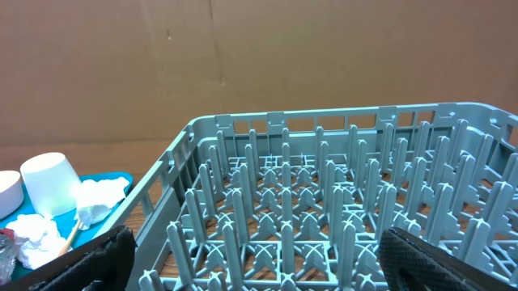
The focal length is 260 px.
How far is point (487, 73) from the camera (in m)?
0.527
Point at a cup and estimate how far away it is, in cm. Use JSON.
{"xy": [51, 179], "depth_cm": 39.3}
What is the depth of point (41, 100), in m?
0.654
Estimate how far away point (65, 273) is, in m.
0.062
